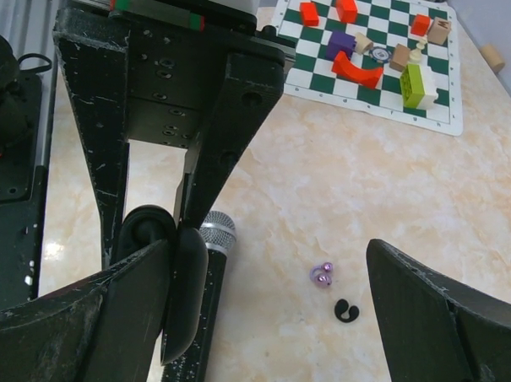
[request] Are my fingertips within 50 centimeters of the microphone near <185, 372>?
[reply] Yes.
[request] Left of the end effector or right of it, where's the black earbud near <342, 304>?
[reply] right
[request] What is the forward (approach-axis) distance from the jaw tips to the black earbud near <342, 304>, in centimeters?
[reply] 8.8
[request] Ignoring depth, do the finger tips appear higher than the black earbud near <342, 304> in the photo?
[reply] Yes.
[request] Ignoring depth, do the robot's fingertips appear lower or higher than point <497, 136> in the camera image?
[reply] Lower.
